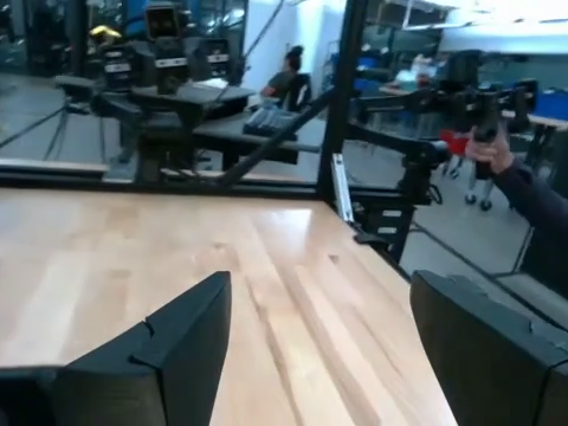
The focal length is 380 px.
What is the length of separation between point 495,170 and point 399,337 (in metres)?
0.406

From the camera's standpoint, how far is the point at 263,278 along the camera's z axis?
50.1 cm

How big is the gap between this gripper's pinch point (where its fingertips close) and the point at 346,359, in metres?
0.299

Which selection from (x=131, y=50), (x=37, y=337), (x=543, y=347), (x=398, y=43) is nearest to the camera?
(x=543, y=347)

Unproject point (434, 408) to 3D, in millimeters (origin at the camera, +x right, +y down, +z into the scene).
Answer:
(132, 171, 329)

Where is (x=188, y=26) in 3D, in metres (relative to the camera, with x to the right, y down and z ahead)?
(-0.143, -0.281, 0.577)

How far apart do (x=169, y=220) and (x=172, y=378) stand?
58.8cm

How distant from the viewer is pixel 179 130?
2.378 ft

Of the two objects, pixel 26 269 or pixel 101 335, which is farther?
pixel 26 269

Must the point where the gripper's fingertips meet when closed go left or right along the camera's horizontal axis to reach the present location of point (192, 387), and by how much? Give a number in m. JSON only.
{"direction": "left", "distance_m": 0.028}

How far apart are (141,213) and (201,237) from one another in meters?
0.127

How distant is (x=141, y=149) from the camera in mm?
719

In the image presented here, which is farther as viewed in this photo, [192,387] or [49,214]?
[49,214]

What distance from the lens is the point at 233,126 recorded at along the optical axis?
3.758 ft

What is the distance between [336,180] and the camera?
31.50 inches

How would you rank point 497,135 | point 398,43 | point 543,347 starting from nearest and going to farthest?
point 543,347, point 497,135, point 398,43

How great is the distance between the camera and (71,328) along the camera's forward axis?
36.4 cm

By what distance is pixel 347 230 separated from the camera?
0.701 m

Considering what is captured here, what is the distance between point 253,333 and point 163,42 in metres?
0.430

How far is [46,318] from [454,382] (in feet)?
1.316

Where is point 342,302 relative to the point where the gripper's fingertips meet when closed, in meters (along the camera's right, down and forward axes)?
(0.062, 0.090, 0.363)

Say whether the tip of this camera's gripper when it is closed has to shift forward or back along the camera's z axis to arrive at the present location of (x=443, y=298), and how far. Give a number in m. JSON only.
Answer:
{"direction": "back", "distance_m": 0.023}

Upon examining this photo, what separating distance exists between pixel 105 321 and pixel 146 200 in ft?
1.129

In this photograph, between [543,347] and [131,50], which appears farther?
[131,50]

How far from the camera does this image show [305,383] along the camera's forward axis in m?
0.337

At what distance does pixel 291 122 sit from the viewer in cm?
78.3

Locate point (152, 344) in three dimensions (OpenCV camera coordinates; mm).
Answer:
(-22, 22, 65)
